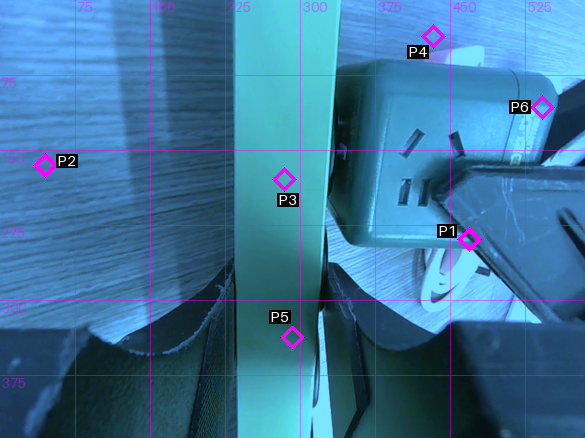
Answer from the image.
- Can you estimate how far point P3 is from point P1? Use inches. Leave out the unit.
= 2.3
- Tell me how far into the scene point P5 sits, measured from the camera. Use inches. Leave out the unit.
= 5.0
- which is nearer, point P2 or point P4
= point P2
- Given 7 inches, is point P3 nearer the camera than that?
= yes
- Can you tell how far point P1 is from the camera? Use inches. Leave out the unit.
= 4.4
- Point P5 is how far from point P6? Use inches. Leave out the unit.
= 4.2
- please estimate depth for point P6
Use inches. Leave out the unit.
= 4.2
